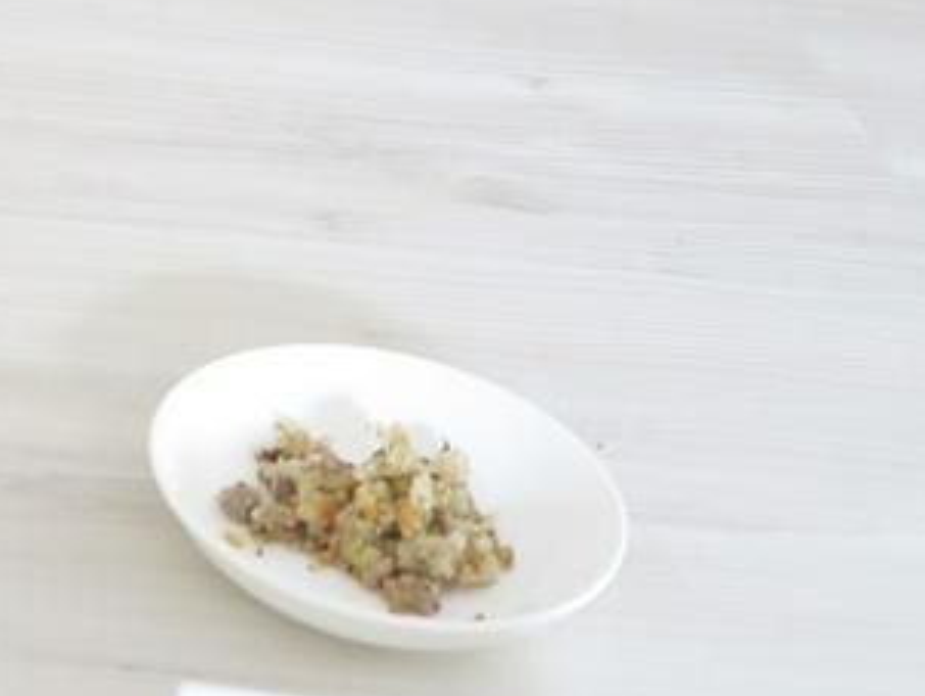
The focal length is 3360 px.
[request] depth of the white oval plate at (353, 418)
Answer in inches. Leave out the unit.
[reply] 48.7
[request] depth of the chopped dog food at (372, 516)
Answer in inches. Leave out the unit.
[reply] 45.8
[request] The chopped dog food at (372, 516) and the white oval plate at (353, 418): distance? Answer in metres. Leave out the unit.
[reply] 0.078
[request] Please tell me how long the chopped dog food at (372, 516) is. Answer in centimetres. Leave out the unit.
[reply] 9.9
